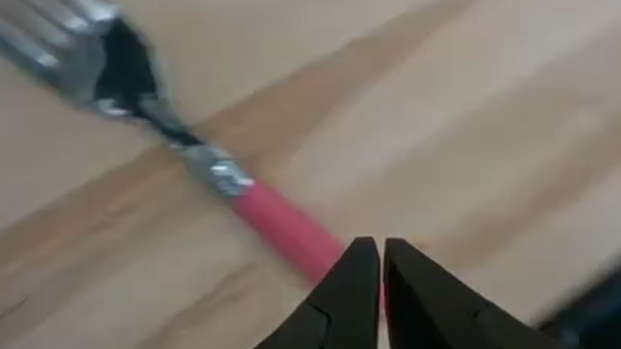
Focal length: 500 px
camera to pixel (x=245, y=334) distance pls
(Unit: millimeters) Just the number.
207
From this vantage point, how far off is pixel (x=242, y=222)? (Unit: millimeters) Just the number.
183
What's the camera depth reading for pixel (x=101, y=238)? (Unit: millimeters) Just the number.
165
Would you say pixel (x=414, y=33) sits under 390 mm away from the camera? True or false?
true
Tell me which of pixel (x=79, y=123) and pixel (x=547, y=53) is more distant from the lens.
pixel (x=547, y=53)
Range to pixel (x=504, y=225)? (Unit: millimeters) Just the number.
245
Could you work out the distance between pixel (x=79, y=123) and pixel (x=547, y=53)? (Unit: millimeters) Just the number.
182
